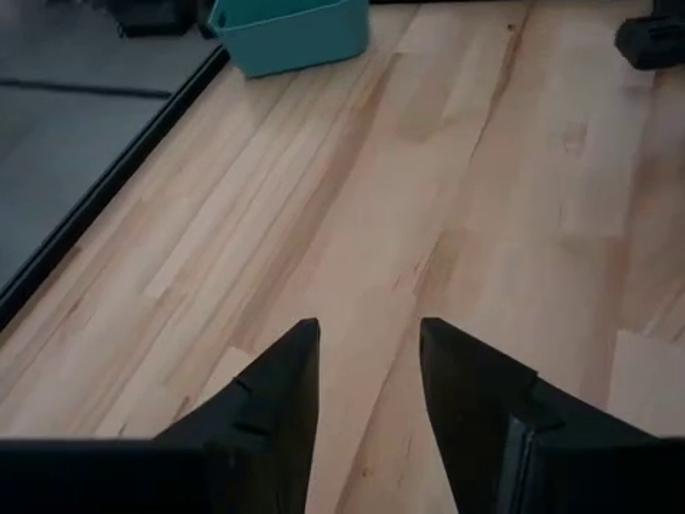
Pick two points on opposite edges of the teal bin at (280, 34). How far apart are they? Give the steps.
Physical span ~ 18.7 cm
Edges: (219, 38), (368, 38)
Apparent span = 368 - 219 = 149 px
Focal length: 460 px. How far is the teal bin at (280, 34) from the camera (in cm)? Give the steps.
Distance = focal length * physical span / apparent span = 460 * 18.7 / 149 = 57.7 cm
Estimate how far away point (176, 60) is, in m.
2.492
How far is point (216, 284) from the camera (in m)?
0.431
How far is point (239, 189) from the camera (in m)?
0.502
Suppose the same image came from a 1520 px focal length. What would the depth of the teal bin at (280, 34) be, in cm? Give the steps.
Distance = focal length * physical span / apparent span = 1520 * 18.7 / 149 = 190.8 cm
